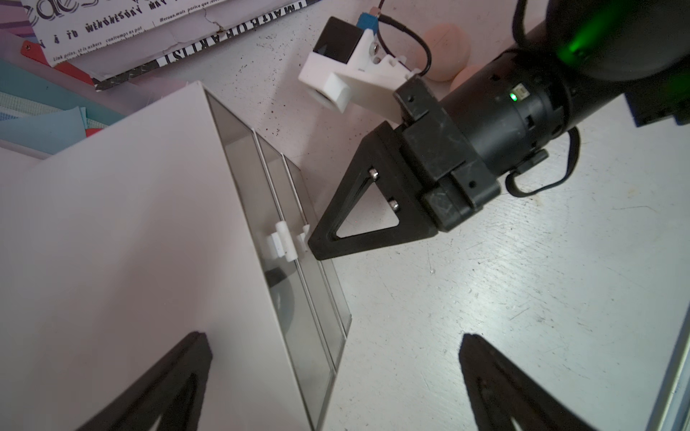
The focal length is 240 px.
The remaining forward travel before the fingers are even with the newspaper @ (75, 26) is 185 millimetres.
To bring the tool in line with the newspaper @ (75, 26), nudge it left.
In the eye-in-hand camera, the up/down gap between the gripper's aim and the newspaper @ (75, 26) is 127 millimetres up.
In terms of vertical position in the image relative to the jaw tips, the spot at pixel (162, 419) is further down.
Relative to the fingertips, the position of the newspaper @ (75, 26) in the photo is higher.
